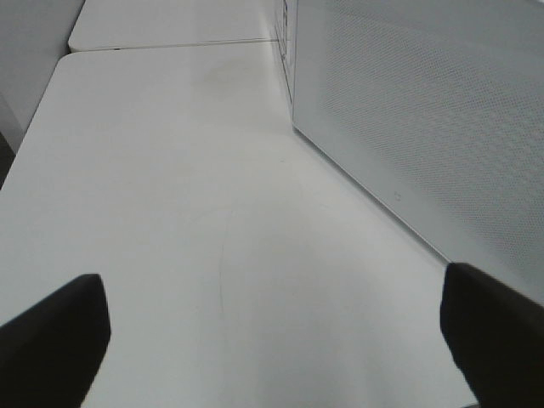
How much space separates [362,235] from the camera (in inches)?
17.06

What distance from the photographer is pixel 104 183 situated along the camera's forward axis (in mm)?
496

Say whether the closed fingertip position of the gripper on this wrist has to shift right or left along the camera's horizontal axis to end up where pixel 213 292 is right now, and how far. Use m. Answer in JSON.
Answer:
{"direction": "left", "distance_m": 0.053}

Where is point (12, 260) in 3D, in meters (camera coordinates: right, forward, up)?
(-0.257, 0.422, -0.075)

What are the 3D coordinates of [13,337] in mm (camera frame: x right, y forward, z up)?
(-52, 85, -30)

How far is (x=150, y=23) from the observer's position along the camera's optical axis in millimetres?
785

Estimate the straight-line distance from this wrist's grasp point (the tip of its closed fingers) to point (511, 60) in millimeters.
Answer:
250

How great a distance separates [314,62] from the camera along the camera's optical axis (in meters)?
0.465

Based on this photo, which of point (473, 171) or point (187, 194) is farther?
point (187, 194)

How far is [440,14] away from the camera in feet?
1.014

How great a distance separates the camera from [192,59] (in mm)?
689

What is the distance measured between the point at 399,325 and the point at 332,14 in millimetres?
298

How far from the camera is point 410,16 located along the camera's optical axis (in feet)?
1.091

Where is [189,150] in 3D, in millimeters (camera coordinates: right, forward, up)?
(-103, 534, 45)

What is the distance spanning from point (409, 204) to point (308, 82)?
179 mm

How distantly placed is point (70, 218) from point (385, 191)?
0.343 metres

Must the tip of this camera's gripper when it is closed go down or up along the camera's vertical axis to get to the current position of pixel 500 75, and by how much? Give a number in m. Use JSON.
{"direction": "up", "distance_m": 0.107}

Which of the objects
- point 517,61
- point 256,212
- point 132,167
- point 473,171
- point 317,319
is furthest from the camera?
point 132,167

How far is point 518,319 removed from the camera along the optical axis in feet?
0.287

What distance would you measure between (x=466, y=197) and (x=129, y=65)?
546 mm

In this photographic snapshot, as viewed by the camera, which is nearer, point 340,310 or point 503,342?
point 503,342

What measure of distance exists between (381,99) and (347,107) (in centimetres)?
5.8

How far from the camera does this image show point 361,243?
42.7cm

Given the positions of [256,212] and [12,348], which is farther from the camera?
[256,212]

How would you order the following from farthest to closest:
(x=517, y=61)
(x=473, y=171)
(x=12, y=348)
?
(x=473, y=171) → (x=517, y=61) → (x=12, y=348)

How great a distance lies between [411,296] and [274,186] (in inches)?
7.38

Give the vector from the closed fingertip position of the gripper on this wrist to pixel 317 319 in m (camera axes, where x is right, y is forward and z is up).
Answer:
(0.042, 0.252, -0.087)
